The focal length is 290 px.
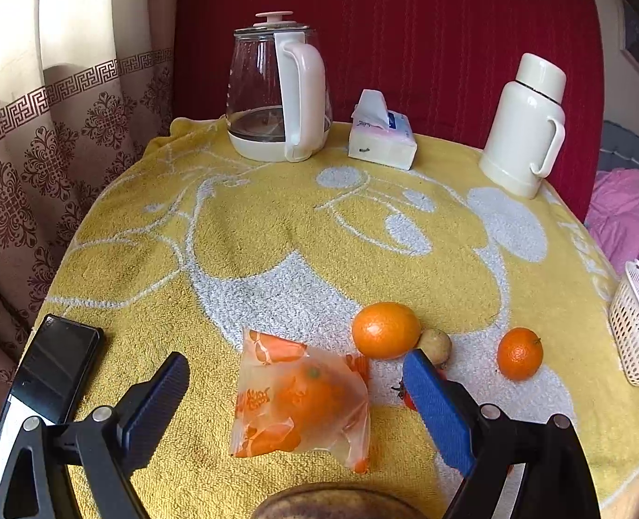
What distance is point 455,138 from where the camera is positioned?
84.1 centimetres

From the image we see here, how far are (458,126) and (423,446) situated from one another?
97.6cm

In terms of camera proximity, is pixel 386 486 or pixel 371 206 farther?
pixel 371 206

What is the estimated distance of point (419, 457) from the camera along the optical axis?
134 millimetres

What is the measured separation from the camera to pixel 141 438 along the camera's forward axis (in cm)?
6.0

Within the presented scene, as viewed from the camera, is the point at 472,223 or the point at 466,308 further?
the point at 472,223

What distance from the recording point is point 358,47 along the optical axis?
2.325 feet

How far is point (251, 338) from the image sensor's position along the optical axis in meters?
0.14

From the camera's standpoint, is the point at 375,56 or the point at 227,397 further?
the point at 375,56

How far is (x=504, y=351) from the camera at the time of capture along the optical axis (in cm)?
17.1

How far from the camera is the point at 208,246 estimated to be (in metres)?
0.23

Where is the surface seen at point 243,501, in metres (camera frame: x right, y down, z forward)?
(-0.037, 0.127, 0.106)

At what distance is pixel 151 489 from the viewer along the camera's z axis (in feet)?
0.32

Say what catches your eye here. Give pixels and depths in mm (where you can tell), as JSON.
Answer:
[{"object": "tissue pack", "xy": [382, 132], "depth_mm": 354}, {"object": "tangerine", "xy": [520, 353], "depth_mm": 158}, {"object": "brown kiwi", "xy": [436, 346], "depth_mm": 164}, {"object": "cream thermos", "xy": [526, 125]}, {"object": "black phone", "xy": [48, 386]}, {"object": "glass kettle", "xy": [278, 102]}]

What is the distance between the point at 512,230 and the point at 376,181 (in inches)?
7.41

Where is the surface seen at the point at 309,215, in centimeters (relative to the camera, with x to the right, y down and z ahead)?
(-0.9, -4.3, 27.5)

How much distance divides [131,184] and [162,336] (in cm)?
22.0

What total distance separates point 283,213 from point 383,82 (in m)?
0.76
